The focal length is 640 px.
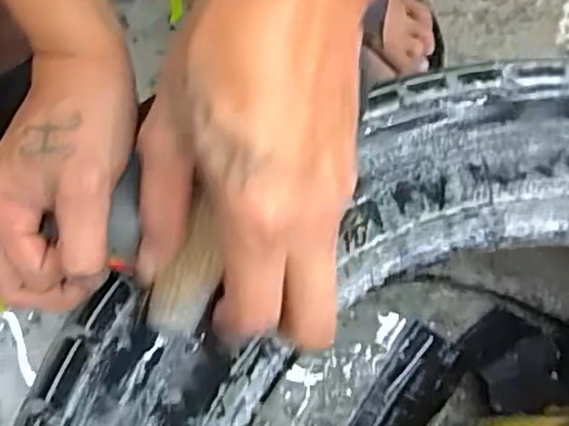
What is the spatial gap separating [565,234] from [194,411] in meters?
0.221

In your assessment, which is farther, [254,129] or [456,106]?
[456,106]

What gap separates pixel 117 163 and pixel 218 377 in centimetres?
11.8

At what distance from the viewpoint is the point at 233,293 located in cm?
23.7

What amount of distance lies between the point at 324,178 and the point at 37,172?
0.406 feet

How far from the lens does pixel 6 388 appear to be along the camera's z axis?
501mm

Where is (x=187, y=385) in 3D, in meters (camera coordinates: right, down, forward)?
(-0.048, 0.082, 0.309)

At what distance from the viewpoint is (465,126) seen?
362mm

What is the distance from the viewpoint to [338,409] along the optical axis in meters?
0.544

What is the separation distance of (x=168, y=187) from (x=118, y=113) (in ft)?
0.169

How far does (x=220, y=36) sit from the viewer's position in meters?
0.215

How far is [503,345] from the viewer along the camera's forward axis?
57.5 centimetres

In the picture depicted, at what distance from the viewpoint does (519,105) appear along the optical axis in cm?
37.0

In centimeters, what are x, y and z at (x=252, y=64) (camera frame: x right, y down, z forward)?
(-1.2, -5.0, 21.5)

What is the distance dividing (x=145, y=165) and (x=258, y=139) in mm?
56

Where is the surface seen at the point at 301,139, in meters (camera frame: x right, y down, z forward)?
(0.004, -0.024, 0.217)

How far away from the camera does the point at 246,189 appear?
8.32 inches

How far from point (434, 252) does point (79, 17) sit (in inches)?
8.68

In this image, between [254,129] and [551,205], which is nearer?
[254,129]

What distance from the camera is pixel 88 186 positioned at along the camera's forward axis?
0.839 ft
